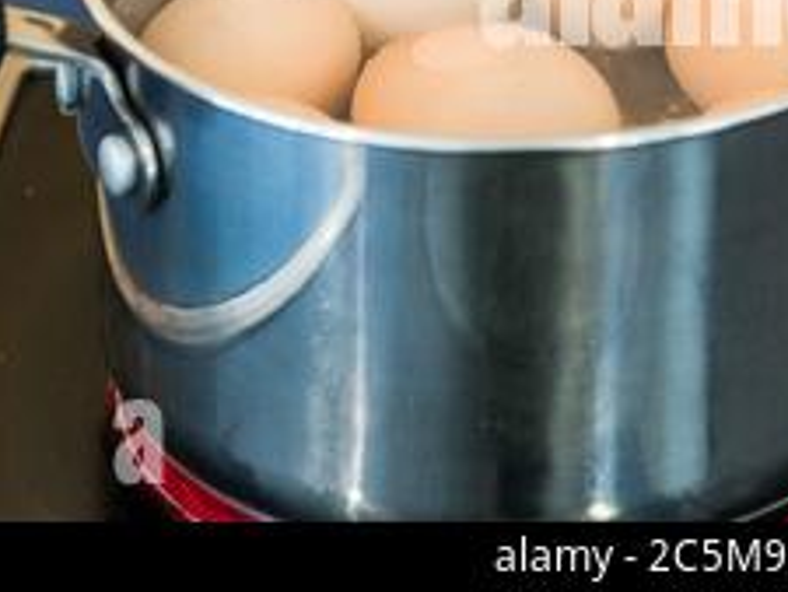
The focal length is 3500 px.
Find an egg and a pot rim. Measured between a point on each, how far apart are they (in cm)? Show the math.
Egg: at (485, 85), depth: about 72.1 cm
Pot rim: at (530, 141), depth: about 65.0 cm
Difference across the image: about 1.5 cm
Depth difference = 72.1 - 65.0 = 7.1 cm
Distance = sqrt(difference across the image^2 + depth difference^2) = sqrt(1.5^2 + 7.1^2) = 7.3 cm
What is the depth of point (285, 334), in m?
0.681
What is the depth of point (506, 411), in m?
0.674
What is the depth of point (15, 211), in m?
0.823
